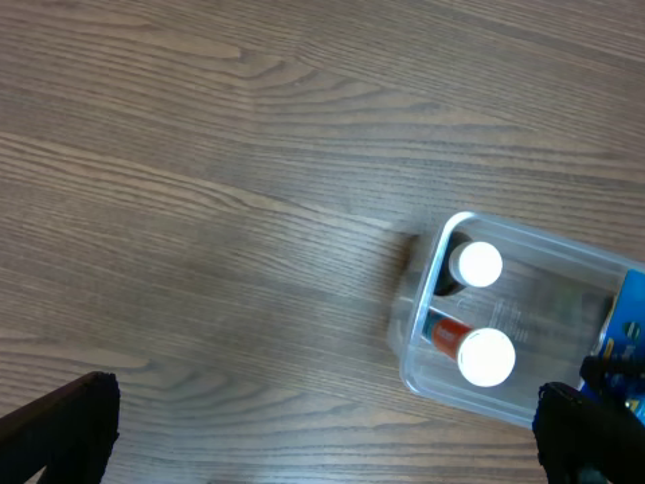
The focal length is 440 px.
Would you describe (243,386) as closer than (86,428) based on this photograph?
No

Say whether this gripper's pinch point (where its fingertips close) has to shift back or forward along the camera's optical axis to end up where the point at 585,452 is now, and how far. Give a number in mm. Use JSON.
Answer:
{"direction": "back", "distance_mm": 18}

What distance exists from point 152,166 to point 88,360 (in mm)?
174

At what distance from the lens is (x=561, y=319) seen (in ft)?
1.333

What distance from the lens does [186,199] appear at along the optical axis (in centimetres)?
37.9

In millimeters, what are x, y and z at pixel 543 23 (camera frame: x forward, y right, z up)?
(413, 212, 209)

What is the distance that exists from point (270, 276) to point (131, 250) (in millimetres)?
121

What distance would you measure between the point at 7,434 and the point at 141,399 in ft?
1.118

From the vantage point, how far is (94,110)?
37.5 centimetres

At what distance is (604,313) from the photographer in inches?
16.15

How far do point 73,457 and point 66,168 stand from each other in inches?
13.85

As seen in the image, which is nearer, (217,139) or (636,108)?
(217,139)

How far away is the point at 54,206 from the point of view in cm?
36.9

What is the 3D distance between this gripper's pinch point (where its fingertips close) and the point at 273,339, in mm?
295

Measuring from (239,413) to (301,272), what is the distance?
0.133m

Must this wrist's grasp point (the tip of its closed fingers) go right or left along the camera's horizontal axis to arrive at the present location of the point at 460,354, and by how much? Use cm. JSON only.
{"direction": "right", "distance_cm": 8.2}

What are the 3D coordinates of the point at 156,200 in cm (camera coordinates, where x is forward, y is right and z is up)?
(37.7, -14.3, 3.5)

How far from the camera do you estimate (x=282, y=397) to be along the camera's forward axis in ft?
1.252

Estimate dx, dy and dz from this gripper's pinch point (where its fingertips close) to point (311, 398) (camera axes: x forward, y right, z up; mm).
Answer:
(288, -10, -104)

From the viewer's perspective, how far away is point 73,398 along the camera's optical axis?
0.079 metres

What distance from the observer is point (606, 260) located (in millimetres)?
395

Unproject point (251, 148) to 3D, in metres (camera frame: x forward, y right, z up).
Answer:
(0.385, -0.062, 0.082)

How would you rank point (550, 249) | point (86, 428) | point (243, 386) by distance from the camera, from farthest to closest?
1. point (550, 249)
2. point (243, 386)
3. point (86, 428)

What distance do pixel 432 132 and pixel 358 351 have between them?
8.27 inches

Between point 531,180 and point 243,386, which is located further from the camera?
point 531,180

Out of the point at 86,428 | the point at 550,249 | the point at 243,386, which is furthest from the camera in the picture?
the point at 550,249

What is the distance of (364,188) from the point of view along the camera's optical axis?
0.393 m
